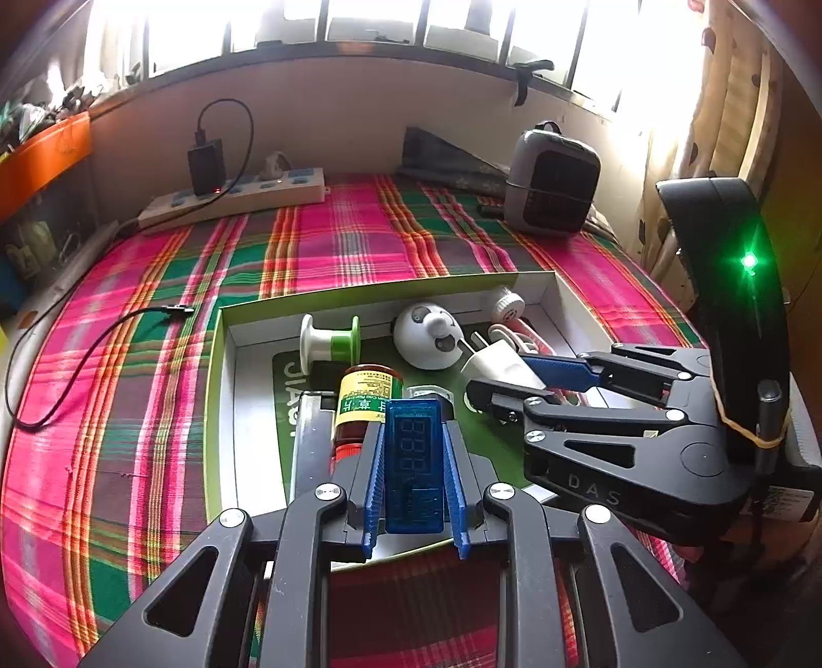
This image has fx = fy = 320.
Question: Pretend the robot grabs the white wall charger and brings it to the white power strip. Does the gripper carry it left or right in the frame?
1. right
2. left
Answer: 2

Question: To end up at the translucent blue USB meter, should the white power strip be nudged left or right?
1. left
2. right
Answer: 2

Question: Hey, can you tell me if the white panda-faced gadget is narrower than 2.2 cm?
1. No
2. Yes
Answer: 1

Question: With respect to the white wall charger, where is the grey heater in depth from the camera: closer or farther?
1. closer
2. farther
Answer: 2

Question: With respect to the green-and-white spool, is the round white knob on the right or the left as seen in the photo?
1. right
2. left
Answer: 1

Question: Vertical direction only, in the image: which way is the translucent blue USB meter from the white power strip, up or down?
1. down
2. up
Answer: 1

